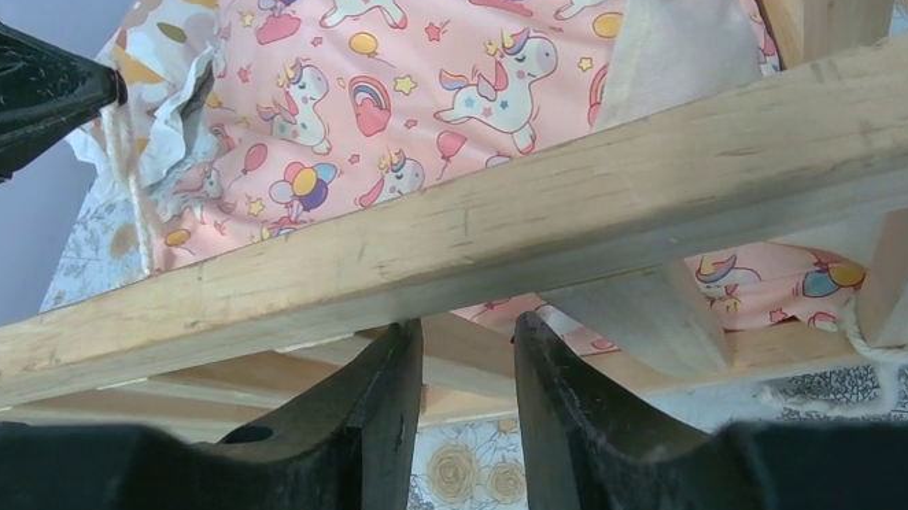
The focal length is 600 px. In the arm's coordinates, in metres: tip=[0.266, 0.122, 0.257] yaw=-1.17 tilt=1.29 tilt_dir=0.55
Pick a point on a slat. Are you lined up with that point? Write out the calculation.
Slat: pixel (890, 128)
Where the gripper would land if lowered vertically: (467, 325)
Error right in the image ≈ 0.087 m
Error up in the image ≈ 0.003 m
Image right, in the arm's axes = (cos(yaw), sin(yaw)) = (cos(-1.17), sin(-1.17)) = (0.390, -0.921)
Image up, in the arm's axes = (-sin(yaw), cos(yaw)) = (0.921, 0.390)
Move = error right × image right + error up × image up = 0.087 × (0.390, -0.921) + 0.003 × (0.921, 0.390) = (0.037, -0.079) m
New position = tip + move = (0.266, 0.122) + (0.037, -0.079) = (0.303, 0.043) m
Distance to move = √(0.037² + (-0.079)²) = 0.087 m
Lined up (within 0.02 m)? 0.087 ≥ 0.02, so no
